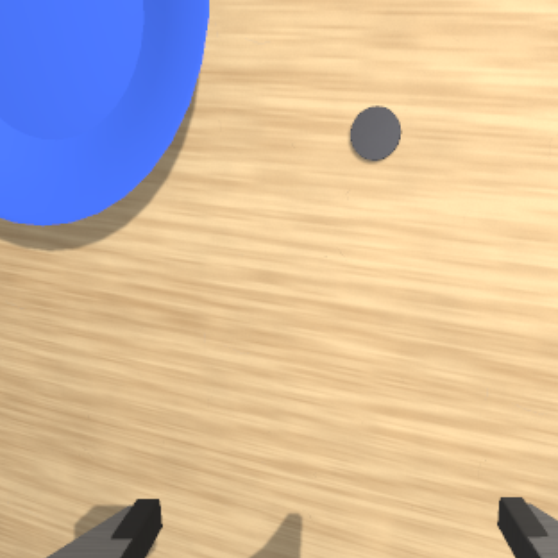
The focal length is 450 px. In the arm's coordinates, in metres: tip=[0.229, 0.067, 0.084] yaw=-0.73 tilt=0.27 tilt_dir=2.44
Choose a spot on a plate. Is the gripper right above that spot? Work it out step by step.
Plate: at (40, 84)
Where the gripper would land: (400, 350)
Error right in the picture: about -0.217 m
Error up in the picture: about 0.149 m
Picture right, in the arm's axes = (cos(yaw), sin(yaw)) = (cos(-0.73), sin(-0.73)) = (0.745, -0.667)
Picture up, in the arm's axes = (-sin(yaw), cos(yaw)) = (0.667, 0.745)
Move = error right * picture right + error up * picture up = -0.217 * (0.745, -0.667) + 0.149 * (0.667, 0.745) = (-0.062, 0.256) m
Goal = tip + move = (0.229, 0.067) + (-0.062, 0.256) = (0.167, 0.323) m
Distance to move = sqrt((-0.062)^2 + 0.256^2) = 0.263 m
Lined up (within 0.02 m)? 0.263 >= 0.02, so no
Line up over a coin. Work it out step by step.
Coin: at (376, 133)
Where the gripper would land: (400, 350)
Error right in the picture: about -0.015 m
Error up in the picture: about 0.113 m
Picture right, in the arm's axes = (cos(yaw), sin(yaw)) = (cos(-0.73), sin(-0.73)) = (0.745, -0.667)
Picture up, in the arm's axes = (-sin(yaw), cos(yaw)) = (0.667, 0.745)
Move = error right * picture right + error up * picture up = -0.015 * (0.745, -0.667) + 0.113 * (0.667, 0.745) = (0.064, 0.094) m
Goal = tip + move = (0.229, 0.067) + (0.064, 0.094) = (0.293, 0.161) m
Distance to move = sqrt(0.064^2 + 0.094^2) = 0.114 m
Lined up to begin with (within 0.02 m)? 0.114 >= 0.02, so no
